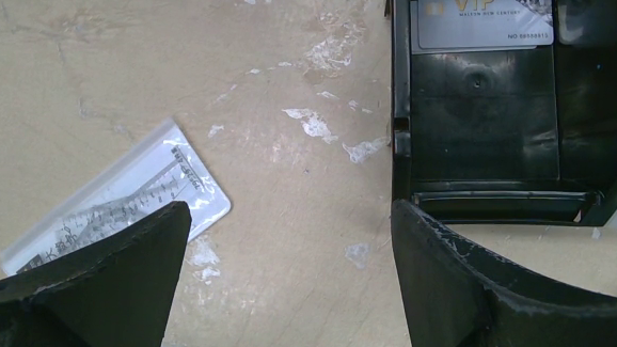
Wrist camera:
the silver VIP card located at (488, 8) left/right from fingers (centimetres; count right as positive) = 13
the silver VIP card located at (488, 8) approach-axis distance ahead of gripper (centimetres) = 17
